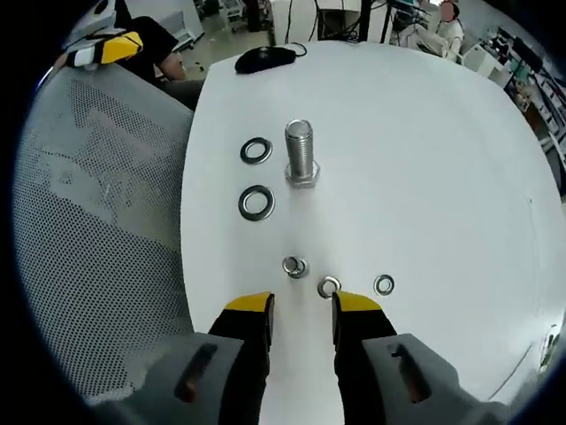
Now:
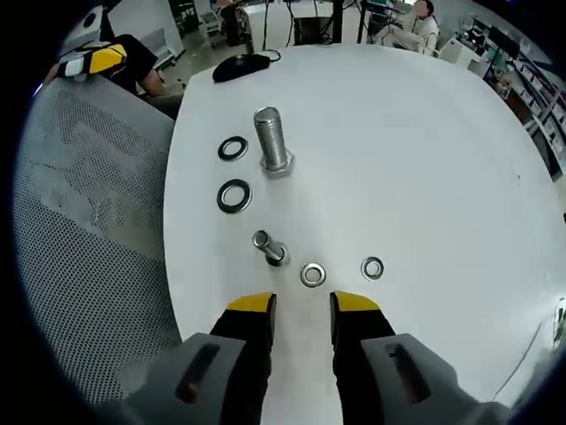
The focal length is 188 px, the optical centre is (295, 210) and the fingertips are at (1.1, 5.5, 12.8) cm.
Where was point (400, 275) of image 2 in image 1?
[408, 292]
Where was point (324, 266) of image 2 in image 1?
[339, 279]
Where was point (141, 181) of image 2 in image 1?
[157, 169]
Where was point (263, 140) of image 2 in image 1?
[293, 153]
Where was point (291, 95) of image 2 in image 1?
[316, 96]
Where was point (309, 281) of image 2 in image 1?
[325, 292]
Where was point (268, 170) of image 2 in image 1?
[293, 180]
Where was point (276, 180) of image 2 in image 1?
[299, 190]
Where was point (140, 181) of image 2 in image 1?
[155, 170]
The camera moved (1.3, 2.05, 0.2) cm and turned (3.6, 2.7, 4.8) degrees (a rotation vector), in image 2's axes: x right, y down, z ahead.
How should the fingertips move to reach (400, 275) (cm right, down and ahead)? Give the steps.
In image 1: (408, 292)
Lens distortion: too large to triangulate
Depth by eye ≈ 13.3 cm
Right of the camera ≈ 8.7 cm
Down from the camera ≈ 5.5 cm
From the fingertips = (right, down, depth) − fingertips = (8.7, 5.5, 13.3) − (1.1, 5.5, 12.8) = (7.6, 0.0, 0.5) cm
Between the fingers? no
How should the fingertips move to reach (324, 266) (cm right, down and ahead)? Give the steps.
In image 1: (339, 279)
Lens distortion: too large to triangulate
Depth by eye ≈ 14.2 cm
Right of the camera ≈ 2.2 cm
Down from the camera ≈ 4.4 cm
From the fingertips = (right, down, depth) − fingertips = (2.2, 4.4, 14.2) − (1.1, 5.5, 12.8) = (1.1, -1.1, 1.4) cm
Between the fingers? maybe
